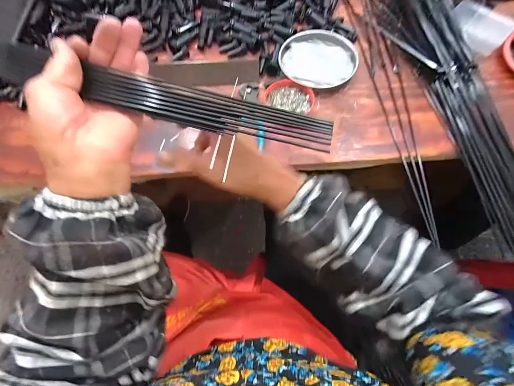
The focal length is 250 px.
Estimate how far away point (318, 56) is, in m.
0.45
